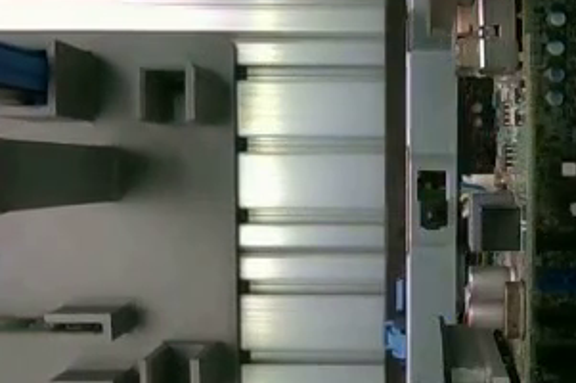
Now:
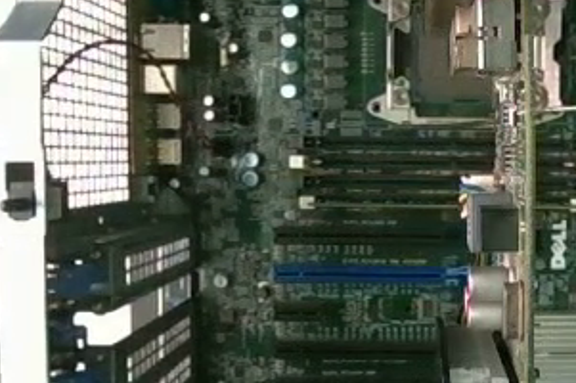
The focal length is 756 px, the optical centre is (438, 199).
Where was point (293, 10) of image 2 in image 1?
[561, 18]
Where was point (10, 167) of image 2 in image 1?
[423, 176]
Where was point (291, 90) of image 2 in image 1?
[558, 98]
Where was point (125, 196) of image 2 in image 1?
hidden
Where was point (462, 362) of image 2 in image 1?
on the gripper
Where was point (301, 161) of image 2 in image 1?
[574, 169]
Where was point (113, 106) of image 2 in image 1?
hidden
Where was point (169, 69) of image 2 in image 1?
hidden
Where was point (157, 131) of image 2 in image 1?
hidden
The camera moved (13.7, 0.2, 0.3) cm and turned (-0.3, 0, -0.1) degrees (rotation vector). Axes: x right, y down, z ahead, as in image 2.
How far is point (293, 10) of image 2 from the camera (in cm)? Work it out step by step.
Same point in image 1: (561, 18)
Lens distortion: small
Without the rotation = (561, 18) rotated by (0.3, 0, 0.1) degrees = (561, 14)
Disparity in x = 561 − 293 = 268 px
Pixels from centre = 561 − 438 = 123 px
Depth = (focal length × move right − pixels from centre × move ahead) ÷ disparity = (756 × 13.7 − 123 × 0.3) ÷ 268 = (10357.2 − 36.9) ÷ 268 = 10320.3 ÷ 268 = 38.5 cm
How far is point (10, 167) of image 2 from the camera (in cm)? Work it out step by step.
Same point in image 1: (423, 176)
Lens distortion: small
Without the rotation = (423, 176) rotated by (0.3, 0, 0.1) degrees = (423, 172)
Disparity in x = 423 − 10 = 413 px
Pixels from centre = 423 − 438 = -15 px
Depth = (focal length × move right − pixels from centre × move ahead) ÷ disparity = (756 × 13.7 − (-15) × 0.3) ÷ 413 = (10357.2 − (-4.5)) ÷ 413 = 10361.7 ÷ 413 = 25.1 cm
